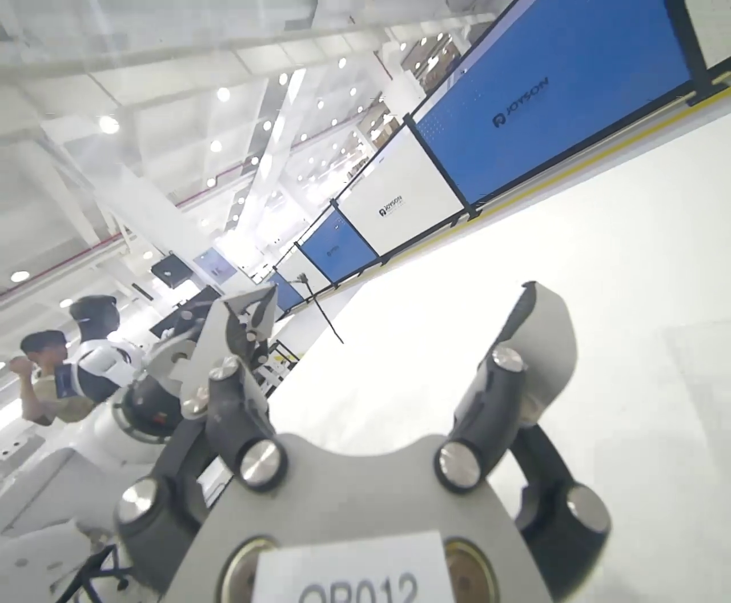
In camera coordinates, the spot at (626, 43) has a depth of 1.45 meters.
The estimated depth of the spot at (232, 132) from the camera is 6.65 meters.
The spot at (333, 250) lies at roughly 3.92 meters from the camera.
With the spot at (658, 181) set to zero depth, the spot at (280, 175) sits at 7.32 meters.
A straight line from the spot at (280, 175) to the spot at (658, 181) would be 8.53 meters long.
The spot at (84, 71) lies at roughly 4.24 meters from the camera.
